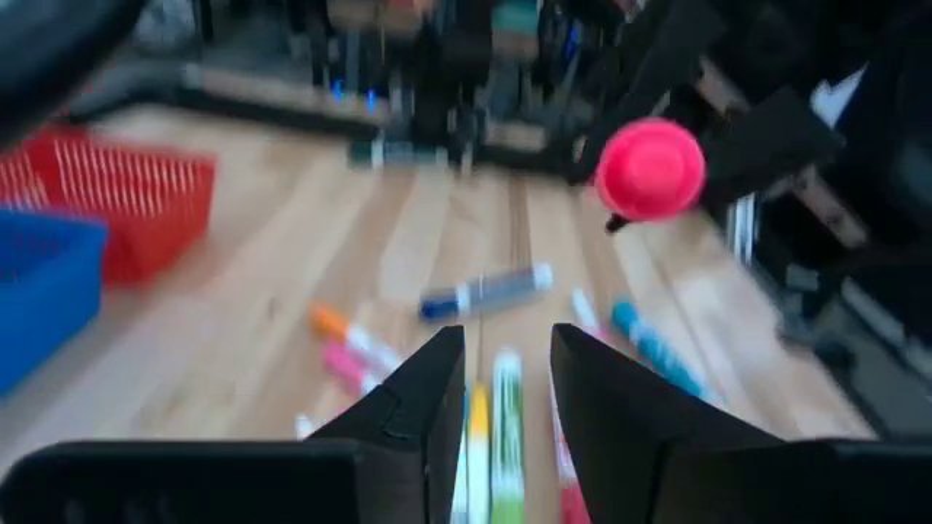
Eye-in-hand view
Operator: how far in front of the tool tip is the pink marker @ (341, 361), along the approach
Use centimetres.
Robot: 15.1 cm
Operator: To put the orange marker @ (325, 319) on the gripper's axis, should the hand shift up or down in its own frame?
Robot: down
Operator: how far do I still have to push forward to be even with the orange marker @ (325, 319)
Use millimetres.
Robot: 184 mm
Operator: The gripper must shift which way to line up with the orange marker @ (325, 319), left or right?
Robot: left
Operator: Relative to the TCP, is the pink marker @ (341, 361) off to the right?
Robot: nope
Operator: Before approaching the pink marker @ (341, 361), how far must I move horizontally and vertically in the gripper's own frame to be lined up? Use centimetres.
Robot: 8.8 cm left, then 9.6 cm down
